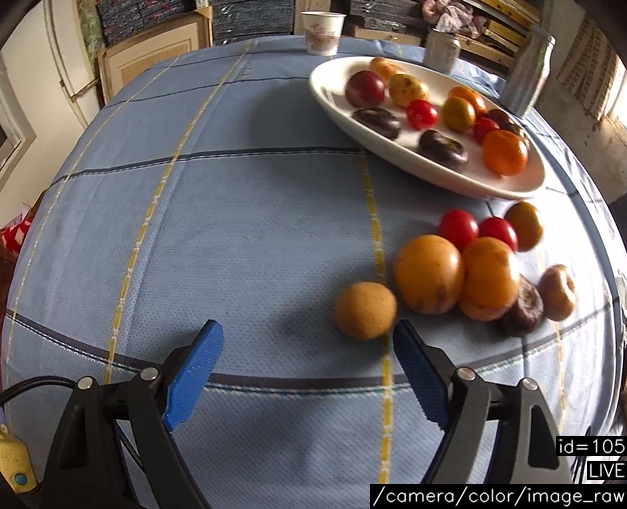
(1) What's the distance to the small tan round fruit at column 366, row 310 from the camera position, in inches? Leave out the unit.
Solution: 4.1
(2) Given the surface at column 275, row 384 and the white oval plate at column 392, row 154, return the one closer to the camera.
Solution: surface at column 275, row 384
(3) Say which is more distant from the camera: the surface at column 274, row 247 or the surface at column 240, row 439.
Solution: surface at column 274, row 247
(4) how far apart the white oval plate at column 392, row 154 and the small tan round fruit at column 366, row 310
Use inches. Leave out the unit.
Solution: 3.9
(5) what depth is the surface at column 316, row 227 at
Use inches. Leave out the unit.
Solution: 5.9
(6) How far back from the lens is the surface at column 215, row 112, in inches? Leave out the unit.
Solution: 8.5
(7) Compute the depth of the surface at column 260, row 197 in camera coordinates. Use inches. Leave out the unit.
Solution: 6.3
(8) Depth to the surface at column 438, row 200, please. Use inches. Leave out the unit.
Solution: 6.5
